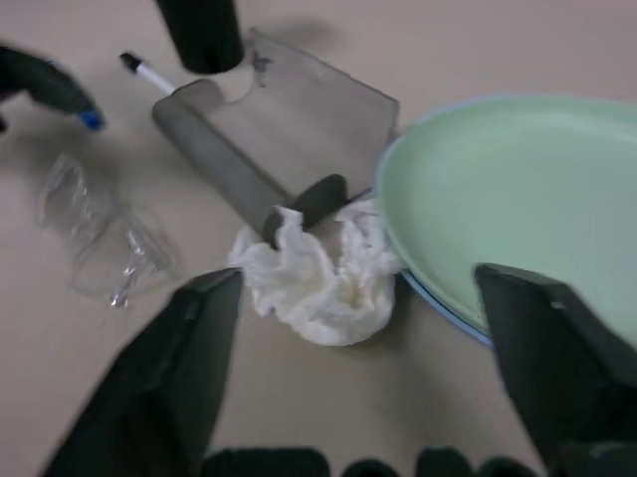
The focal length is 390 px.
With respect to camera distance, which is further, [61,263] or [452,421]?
[61,263]

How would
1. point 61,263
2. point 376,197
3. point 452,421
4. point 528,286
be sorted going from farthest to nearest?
point 61,263, point 376,197, point 452,421, point 528,286

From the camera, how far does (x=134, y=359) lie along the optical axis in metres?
0.062

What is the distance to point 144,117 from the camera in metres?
0.306

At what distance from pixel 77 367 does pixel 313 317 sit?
114 mm

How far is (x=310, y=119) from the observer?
0.925 ft

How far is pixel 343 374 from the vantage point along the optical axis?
169 mm

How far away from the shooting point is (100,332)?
19.2 cm

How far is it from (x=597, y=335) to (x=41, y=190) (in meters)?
0.306

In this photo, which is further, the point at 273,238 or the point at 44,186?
the point at 44,186

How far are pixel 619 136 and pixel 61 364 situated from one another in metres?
0.332

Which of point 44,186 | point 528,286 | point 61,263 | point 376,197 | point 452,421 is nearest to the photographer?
point 528,286

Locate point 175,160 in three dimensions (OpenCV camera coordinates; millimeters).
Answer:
(-95, -55, 271)

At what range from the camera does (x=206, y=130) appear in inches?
9.41

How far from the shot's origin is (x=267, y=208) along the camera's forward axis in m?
0.203

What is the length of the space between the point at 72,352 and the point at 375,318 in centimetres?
14.5

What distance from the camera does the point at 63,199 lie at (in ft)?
0.831

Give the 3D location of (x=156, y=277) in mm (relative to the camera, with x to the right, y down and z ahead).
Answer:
(-84, 20, 209)

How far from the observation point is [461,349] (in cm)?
17.3

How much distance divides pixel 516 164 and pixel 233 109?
7.97 inches

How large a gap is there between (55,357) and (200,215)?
0.339 ft

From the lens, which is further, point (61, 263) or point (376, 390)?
point (61, 263)

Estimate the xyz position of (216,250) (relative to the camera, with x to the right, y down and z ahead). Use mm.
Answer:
(-54, 6, 217)
